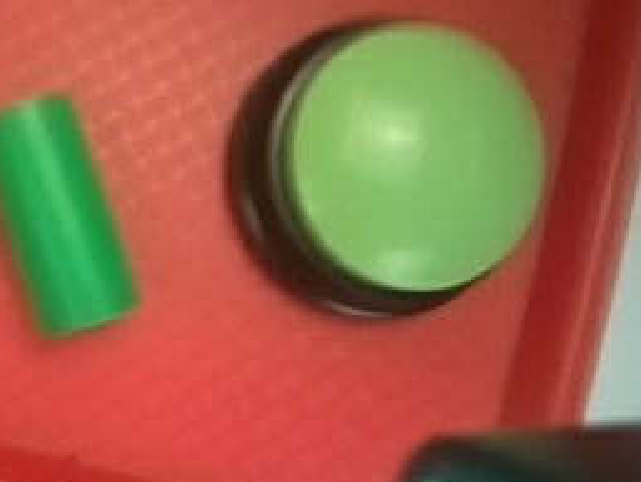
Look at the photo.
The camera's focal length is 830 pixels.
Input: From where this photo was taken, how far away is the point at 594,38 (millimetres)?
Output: 283 millimetres
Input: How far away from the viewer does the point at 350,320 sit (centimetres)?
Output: 25.5 centimetres
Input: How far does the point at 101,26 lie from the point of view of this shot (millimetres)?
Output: 237 millimetres
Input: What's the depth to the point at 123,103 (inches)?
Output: 9.3 inches
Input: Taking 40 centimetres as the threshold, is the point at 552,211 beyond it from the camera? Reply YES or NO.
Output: NO
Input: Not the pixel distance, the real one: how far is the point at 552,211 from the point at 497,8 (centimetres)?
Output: 6.5 centimetres
